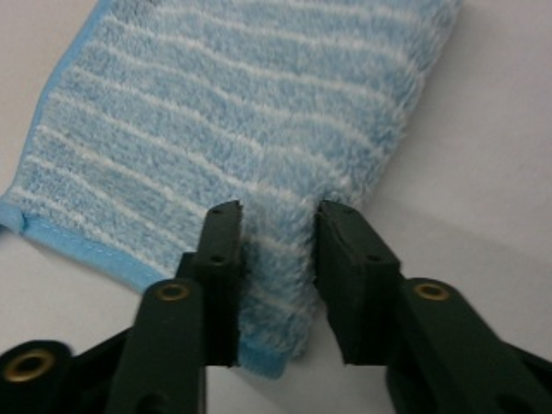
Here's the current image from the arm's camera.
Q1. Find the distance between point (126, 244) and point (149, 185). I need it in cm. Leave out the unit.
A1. 2.2

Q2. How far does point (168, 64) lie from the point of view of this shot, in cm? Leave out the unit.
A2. 14.1

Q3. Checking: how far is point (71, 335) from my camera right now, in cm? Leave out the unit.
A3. 13.0

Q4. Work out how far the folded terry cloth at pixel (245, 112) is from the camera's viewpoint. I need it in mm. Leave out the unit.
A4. 128

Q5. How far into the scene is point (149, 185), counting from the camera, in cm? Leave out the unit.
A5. 13.1

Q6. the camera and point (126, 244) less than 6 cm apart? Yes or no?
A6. no

